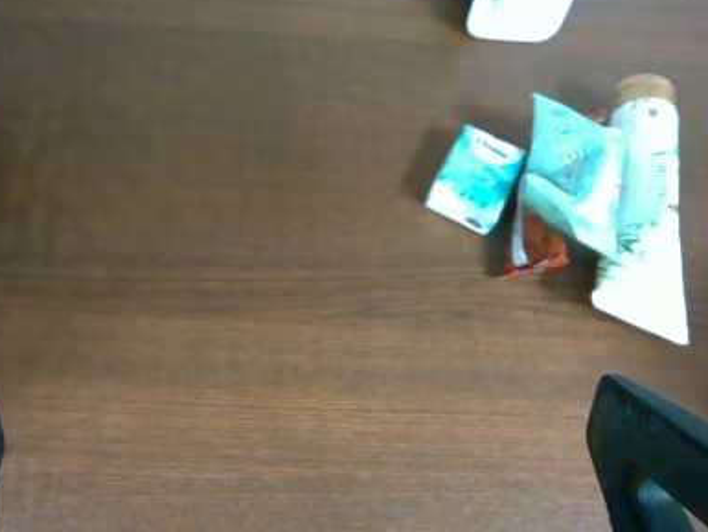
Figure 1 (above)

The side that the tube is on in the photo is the right.
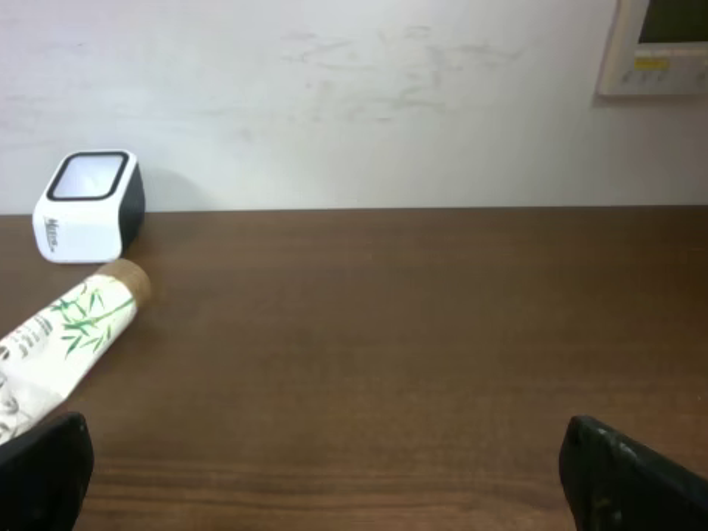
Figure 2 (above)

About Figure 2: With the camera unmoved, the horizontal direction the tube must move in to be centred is right.
